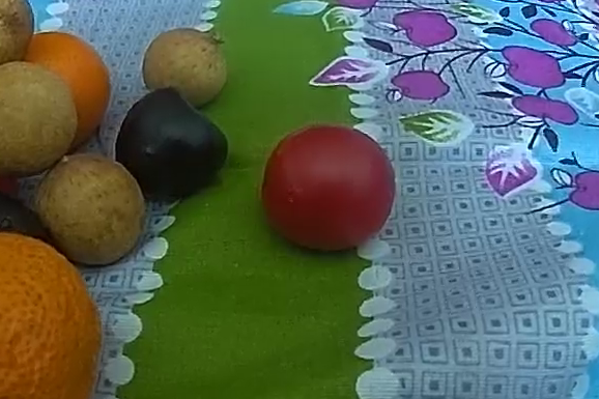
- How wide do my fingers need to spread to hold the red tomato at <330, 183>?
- 2.8 centimeters
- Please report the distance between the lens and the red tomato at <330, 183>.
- 12.6 centimeters
